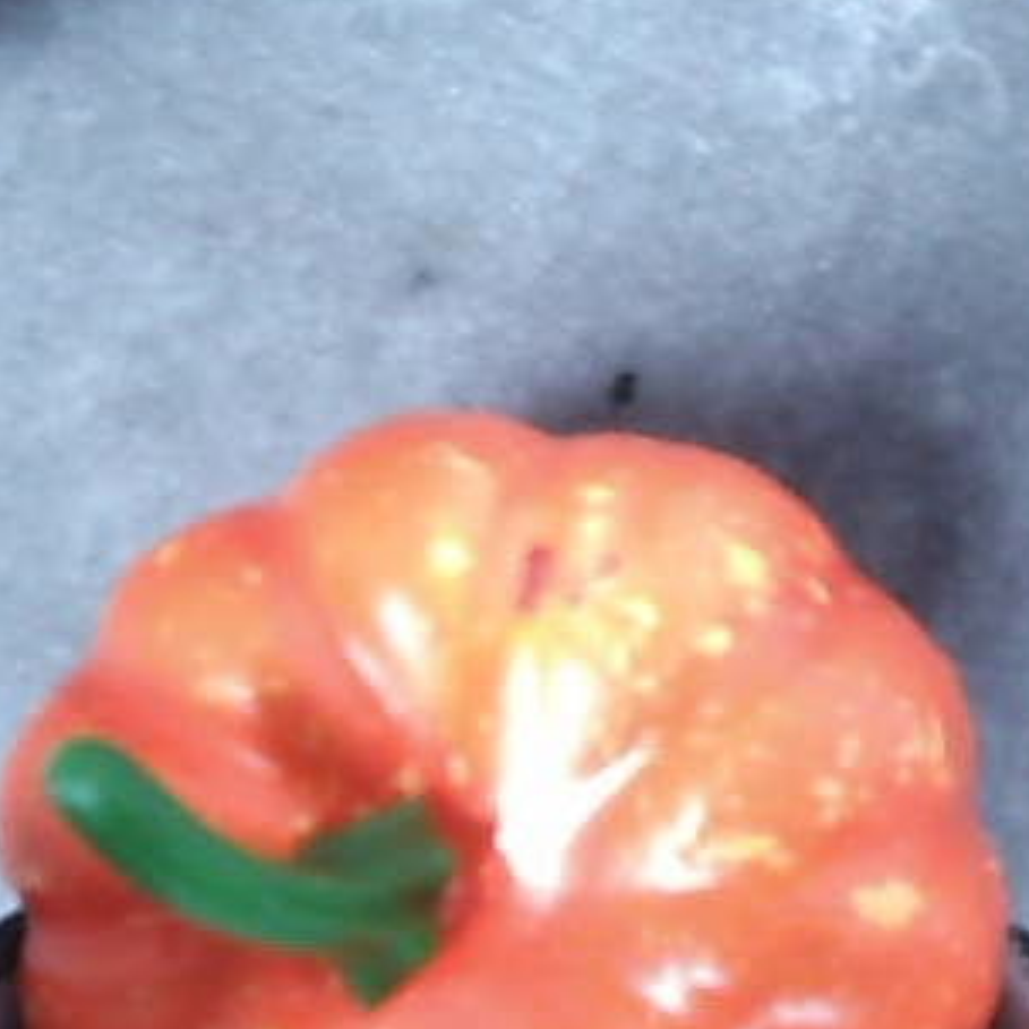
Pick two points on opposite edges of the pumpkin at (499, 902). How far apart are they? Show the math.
Physical size ~ 6.8 cm
Edge pixels: (16, 889), (1007, 917)
Size in the image = sqrt((1007 - 16)**2 + (917 - 889)**2) = 991 px
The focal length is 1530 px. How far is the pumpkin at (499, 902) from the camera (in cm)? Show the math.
Depth = focal length * physical size / size in the image = 1530 * 6.8 / 991 = 10.5 cm
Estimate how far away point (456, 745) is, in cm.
10.3
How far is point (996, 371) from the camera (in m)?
0.160
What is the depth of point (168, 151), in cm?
16.6
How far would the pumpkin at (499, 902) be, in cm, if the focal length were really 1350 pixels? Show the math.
Depth = focal length * physical size / size in the image = 1350 * 6.8 / 991 = 9.3 cm
